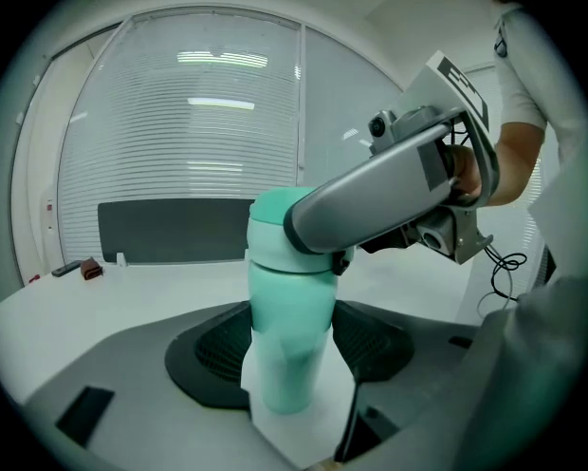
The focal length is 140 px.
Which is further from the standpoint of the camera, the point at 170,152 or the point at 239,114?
the point at 239,114

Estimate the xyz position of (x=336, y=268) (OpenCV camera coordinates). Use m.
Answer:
(0.029, 0.023, 0.096)

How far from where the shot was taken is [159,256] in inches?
17.04

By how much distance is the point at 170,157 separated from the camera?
411 millimetres

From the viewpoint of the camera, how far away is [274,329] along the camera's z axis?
8.3cm

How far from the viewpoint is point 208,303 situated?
295 mm

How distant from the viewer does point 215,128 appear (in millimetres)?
459

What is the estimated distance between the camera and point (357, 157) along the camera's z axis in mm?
763

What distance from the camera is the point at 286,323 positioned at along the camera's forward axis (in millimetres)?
79

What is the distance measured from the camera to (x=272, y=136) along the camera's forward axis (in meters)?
0.557

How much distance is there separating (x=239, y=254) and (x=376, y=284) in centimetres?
51.6

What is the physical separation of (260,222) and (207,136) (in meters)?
0.623

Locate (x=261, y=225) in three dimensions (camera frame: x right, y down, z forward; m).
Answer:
(-0.022, -0.007, 0.093)

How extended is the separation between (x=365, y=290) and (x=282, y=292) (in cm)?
40.3

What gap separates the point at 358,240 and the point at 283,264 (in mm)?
47

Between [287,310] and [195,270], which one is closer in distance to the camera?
[287,310]

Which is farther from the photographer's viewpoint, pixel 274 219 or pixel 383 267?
pixel 383 267

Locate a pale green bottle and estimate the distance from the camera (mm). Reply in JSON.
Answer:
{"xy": [287, 315], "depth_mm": 78}
